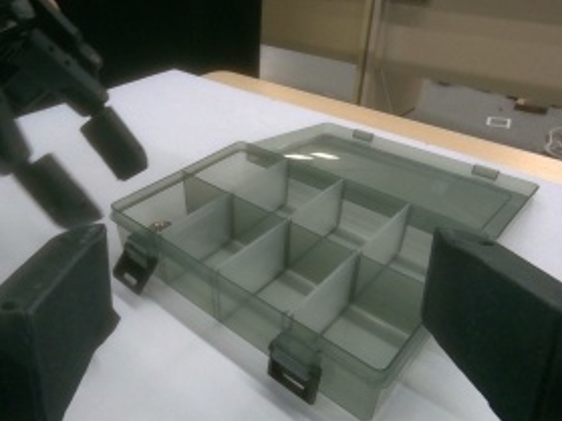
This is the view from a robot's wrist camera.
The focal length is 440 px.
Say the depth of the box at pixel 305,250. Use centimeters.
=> 27.2 centimeters
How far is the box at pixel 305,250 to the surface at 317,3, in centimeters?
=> 171.2 centimeters
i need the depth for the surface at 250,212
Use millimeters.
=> 289 millimeters
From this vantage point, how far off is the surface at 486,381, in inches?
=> 3.3 inches
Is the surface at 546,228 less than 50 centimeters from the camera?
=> Yes
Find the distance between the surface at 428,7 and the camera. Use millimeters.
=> 1569 millimeters
